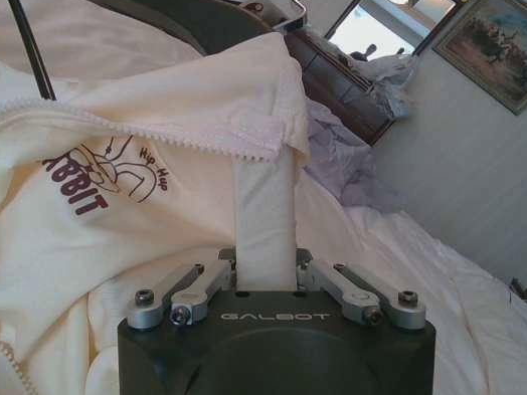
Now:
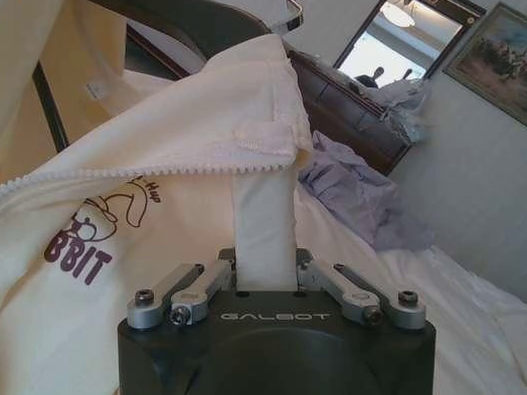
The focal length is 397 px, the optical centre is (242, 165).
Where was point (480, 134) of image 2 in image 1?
[463, 114]
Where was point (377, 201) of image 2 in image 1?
[348, 159]
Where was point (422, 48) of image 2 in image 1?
[413, 25]
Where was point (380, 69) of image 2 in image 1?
[373, 46]
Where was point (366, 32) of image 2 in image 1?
[359, 6]
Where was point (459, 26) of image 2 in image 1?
[452, 4]
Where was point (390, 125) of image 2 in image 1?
[376, 99]
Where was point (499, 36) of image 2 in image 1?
[490, 17]
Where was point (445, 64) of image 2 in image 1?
[434, 42]
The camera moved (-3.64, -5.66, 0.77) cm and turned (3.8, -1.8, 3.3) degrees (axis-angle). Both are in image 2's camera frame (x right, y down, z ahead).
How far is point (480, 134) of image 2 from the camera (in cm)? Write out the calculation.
Same point in image 1: (463, 114)
Lens distortion: small
Without the rotation = (463, 114) rotated by (-3.8, 1.8, -3.3) degrees = (475, 127)
Parallax in y = 127 − 134 = -7 px, too small to triangulate
Depth ≈ 287.7 cm
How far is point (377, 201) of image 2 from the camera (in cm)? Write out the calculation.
Same point in image 1: (348, 159)
Lens distortion: small
Without the rotation = (348, 159) rotated by (-3.8, 1.8, -3.3) degrees = (362, 179)
Parallax in y = 179 − 201 = -22 px
Pixels from centre = 179 − 165 = 14 px
Depth = (focal length × move down − pixels from centre × move ahead) / parallax = (397 × (-5.66) − 14 × 0.77) / (-22) = (-2247.02 − 10.78) / (-22) = -2257.8 / (-22) = 102.6 cm
